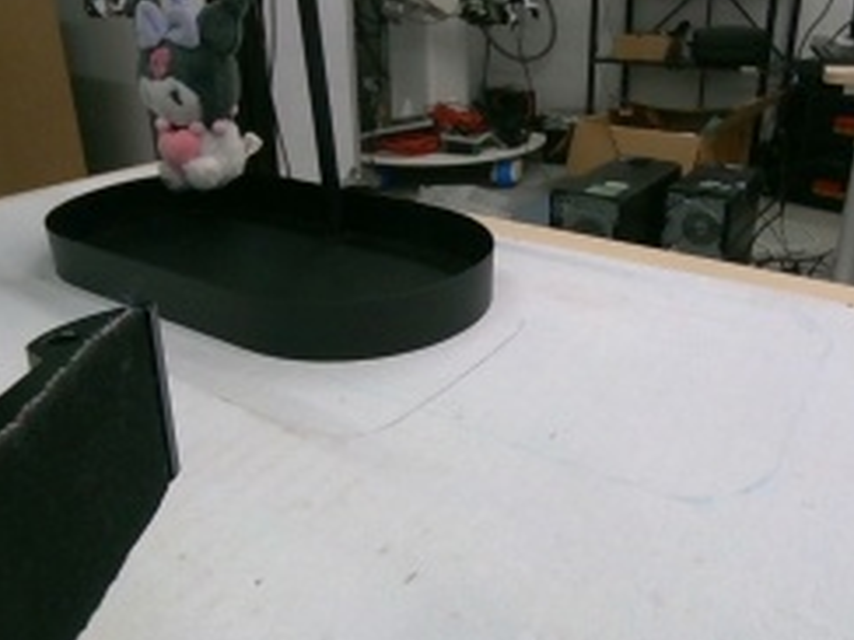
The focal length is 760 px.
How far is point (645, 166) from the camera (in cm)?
183.6
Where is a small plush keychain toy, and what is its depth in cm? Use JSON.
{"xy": [187, 40], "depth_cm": 46.5}
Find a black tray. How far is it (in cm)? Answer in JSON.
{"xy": [376, 274], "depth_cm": 44.0}
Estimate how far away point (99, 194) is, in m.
0.516
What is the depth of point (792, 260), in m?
2.140
